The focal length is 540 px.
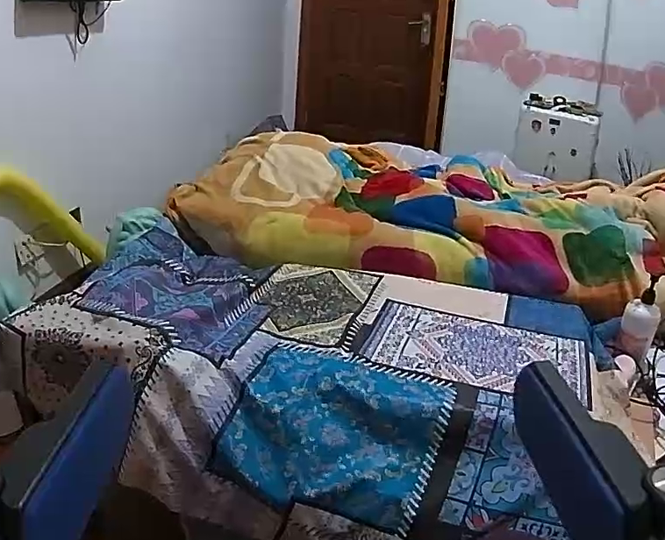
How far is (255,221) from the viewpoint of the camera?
1.07 m

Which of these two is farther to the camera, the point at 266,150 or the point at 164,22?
the point at 164,22

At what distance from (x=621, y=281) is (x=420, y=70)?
8.088 feet

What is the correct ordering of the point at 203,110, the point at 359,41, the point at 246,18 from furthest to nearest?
1. the point at 359,41
2. the point at 246,18
3. the point at 203,110

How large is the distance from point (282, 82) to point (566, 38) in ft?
5.95

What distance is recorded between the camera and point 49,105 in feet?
4.59

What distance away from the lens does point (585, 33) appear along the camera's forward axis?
2236mm

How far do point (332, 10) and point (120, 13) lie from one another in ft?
5.86

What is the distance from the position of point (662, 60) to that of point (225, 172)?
2.29 m

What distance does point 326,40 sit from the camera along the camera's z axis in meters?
3.15

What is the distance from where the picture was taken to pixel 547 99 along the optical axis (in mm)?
2204

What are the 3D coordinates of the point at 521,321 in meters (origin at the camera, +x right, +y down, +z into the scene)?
(0.305, 0.086, 0.833)

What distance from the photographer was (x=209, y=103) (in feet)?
7.97

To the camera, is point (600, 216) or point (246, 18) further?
point (246, 18)

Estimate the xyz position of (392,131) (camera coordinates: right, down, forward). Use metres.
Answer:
(0.377, -0.862, 3.264)

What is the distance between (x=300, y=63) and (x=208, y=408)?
3012mm

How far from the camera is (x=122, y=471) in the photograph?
24.73 inches

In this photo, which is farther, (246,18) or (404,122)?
(404,122)

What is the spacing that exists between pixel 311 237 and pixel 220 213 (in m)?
0.21

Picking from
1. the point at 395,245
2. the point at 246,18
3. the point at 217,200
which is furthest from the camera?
the point at 246,18

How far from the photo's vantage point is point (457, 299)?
2.916 feet

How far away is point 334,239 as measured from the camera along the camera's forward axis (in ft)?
3.34

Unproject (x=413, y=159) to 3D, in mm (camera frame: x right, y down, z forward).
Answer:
(256, -343, 1654)
